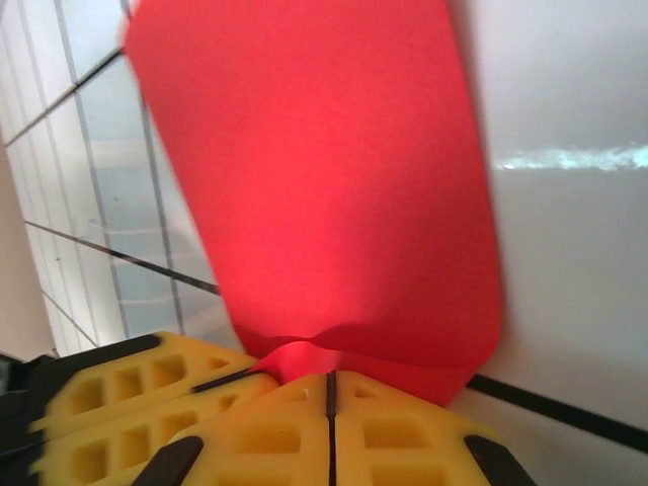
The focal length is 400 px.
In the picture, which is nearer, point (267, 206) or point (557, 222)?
point (557, 222)

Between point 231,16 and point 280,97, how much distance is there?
25 millimetres

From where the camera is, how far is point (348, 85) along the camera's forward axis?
8.2cm

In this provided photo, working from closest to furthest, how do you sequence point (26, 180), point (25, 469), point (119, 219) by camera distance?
point (25, 469) → point (119, 219) → point (26, 180)

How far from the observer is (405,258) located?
0.083 meters

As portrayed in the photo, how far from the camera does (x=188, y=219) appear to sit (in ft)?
0.521

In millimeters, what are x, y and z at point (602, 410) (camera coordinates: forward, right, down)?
(63, 44, 26)

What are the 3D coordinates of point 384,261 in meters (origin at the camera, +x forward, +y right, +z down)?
(0.087, 0.013, 0.003)

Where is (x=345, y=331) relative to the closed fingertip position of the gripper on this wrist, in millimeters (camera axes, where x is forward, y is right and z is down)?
(7, 3, -13)

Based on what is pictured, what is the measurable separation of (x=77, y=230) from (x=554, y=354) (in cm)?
34.2

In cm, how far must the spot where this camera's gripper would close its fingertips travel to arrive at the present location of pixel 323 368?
1.6

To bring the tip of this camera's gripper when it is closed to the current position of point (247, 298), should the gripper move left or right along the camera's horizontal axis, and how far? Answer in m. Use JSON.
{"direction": "left", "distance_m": 0.027}

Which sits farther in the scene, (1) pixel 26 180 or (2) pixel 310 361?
(1) pixel 26 180

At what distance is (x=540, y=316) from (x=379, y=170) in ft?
0.131

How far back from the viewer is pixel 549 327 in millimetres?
66

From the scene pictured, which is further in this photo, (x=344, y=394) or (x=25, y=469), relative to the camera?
(x=25, y=469)

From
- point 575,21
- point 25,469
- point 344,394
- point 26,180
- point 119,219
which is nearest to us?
point 575,21

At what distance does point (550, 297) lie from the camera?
0.065 metres

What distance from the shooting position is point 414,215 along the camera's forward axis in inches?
3.09

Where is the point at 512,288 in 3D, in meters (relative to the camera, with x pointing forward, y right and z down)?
(0.069, 0.033, 0.007)

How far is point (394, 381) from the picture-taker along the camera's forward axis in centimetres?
9.0

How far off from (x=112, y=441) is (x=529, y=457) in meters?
0.102

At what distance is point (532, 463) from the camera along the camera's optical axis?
2.89 inches

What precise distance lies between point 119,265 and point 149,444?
163mm

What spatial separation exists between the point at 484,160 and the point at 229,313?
103mm

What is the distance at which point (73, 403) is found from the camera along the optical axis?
117mm

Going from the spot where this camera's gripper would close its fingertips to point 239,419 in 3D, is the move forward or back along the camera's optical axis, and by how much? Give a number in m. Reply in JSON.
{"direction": "back", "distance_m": 0.024}
